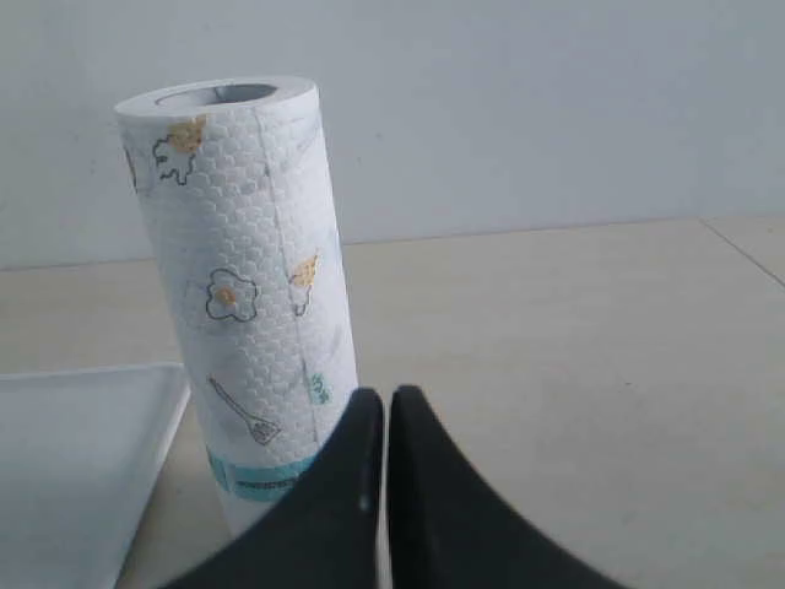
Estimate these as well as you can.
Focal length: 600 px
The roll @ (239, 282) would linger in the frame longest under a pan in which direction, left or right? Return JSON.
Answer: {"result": "left"}
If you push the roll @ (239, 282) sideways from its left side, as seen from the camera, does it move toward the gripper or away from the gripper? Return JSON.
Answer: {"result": "toward the gripper"}
